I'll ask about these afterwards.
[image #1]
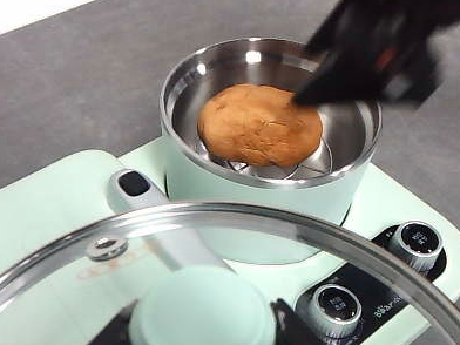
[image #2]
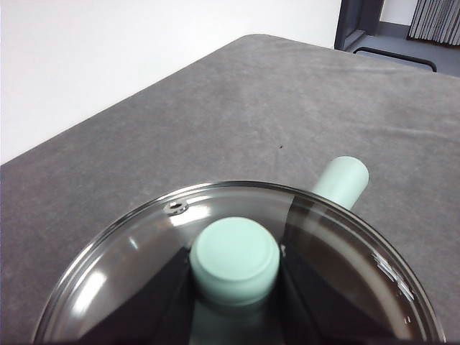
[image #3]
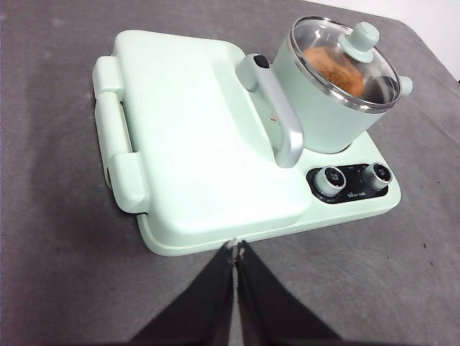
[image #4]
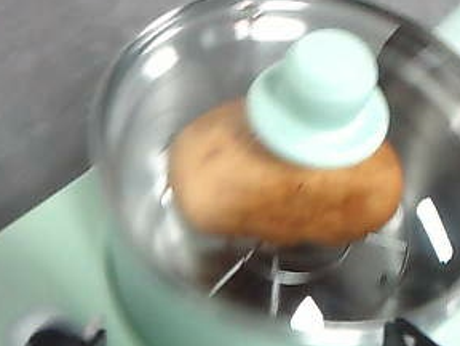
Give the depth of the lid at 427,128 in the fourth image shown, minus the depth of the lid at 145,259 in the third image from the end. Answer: 0.136 m
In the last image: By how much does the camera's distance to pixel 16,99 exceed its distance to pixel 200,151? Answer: 0.164 m
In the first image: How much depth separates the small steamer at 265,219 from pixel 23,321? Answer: 0.127 m
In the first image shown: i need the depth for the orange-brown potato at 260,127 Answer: 0.382 m
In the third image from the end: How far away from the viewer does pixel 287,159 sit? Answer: 0.438 m
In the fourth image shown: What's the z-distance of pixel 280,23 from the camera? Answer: 0.308 m
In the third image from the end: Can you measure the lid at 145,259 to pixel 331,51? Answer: 0.668 m
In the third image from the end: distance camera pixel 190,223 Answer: 0.182 m
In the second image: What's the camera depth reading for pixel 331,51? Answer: 0.706 m
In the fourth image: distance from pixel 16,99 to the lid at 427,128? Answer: 0.255 m
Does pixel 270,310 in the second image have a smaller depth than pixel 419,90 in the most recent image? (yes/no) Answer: yes
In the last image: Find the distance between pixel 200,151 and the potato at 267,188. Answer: 0.031 m
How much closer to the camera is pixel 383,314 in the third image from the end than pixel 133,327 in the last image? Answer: 0.158 m
